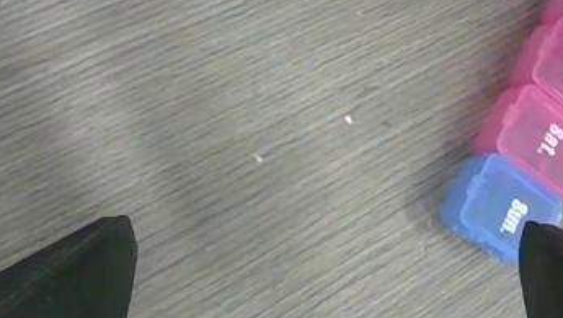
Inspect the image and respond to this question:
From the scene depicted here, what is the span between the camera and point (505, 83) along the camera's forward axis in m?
0.26

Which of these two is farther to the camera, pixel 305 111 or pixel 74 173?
pixel 305 111

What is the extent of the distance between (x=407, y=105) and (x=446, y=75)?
0.065 feet

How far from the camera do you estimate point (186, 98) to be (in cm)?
22.2

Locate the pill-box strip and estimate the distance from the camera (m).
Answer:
(552, 136), 0.245 m

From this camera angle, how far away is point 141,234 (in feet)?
0.72

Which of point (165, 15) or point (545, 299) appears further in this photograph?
point (165, 15)

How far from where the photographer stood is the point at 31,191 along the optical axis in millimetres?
208

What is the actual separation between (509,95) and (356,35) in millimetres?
59

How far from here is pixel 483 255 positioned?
0.864ft

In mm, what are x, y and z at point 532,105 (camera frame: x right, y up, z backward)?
(89, 19, -243)

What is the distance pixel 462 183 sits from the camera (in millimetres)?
241

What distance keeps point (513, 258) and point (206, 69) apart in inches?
4.87

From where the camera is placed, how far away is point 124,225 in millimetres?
150

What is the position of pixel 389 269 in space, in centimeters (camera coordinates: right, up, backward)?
(3.9, -3.9, -24.9)

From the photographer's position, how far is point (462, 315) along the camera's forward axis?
0.26 metres

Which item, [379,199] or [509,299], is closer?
[379,199]

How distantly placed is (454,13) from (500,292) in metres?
0.11
